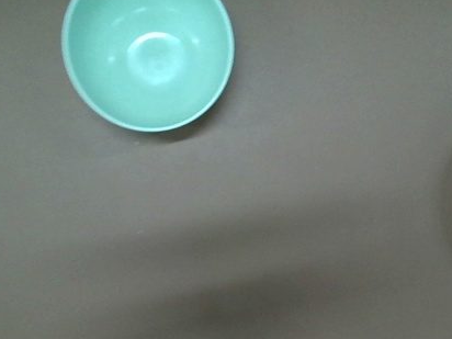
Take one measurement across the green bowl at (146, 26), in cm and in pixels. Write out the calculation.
Actual size ≈ 13.8 cm
Edge pixels: (61, 46), (234, 46)
Apparent size = 234 - 61 = 173 px
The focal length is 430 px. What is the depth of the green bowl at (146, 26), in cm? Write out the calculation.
Distance = focal length × actual size / apparent size = 430 × 13.8 / 173 = 34.3 cm
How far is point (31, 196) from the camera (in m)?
0.404
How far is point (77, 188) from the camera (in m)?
0.405
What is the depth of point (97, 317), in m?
0.424
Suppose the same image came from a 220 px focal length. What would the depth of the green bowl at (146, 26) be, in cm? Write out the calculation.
Distance = focal length × actual size / apparent size = 220 × 13.8 / 173 = 17.5 cm
